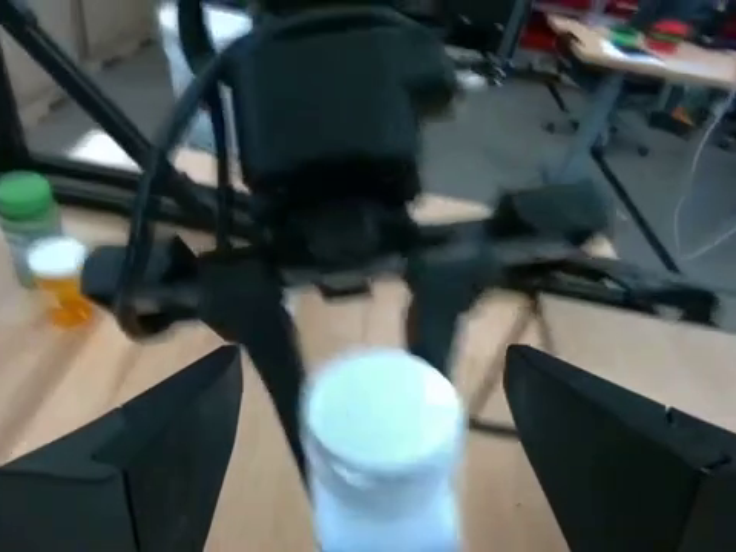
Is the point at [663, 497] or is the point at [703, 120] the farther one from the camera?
Looks like the point at [703, 120].
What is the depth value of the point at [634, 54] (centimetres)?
It's 205.8 cm away.
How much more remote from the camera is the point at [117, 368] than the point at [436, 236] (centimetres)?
Close to 20.2 cm.
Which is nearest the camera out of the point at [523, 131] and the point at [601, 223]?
The point at [601, 223] is nearer the lens.
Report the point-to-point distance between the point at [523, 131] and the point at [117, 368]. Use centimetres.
I get 321.9 cm.
